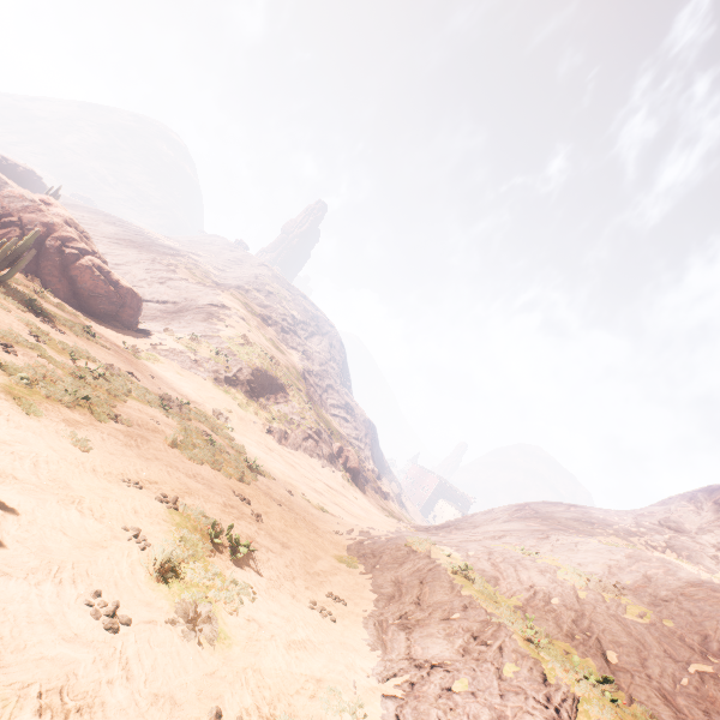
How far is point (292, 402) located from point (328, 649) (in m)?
33.2

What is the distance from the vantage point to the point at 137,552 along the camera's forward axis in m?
6.60

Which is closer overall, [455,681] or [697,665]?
[455,681]

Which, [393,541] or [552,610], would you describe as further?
[393,541]

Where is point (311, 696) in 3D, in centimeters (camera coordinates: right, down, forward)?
(-82, 564, 630)

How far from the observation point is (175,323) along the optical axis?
3939 cm

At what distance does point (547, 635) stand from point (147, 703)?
10970mm

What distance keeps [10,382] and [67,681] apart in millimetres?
8186

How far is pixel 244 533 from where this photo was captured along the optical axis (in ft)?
35.2

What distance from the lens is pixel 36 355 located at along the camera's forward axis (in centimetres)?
1224

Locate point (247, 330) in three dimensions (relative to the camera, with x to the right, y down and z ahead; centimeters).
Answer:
(-1385, -352, 4698)

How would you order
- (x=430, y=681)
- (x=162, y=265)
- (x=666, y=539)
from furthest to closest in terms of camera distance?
(x=162, y=265)
(x=666, y=539)
(x=430, y=681)

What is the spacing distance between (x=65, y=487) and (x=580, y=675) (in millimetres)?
10934

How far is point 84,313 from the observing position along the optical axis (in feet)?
84.7

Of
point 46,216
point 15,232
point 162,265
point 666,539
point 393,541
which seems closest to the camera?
point 393,541

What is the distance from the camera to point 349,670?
7524 millimetres

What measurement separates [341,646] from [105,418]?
8.82m

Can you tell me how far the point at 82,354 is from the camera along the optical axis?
51.3 ft

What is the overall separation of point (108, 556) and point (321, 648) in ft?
15.2

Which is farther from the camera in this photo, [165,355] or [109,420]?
[165,355]

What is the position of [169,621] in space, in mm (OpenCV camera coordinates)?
(-2796, 3835, 5504)

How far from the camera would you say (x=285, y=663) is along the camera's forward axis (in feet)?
21.7

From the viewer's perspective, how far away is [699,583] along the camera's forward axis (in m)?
14.4
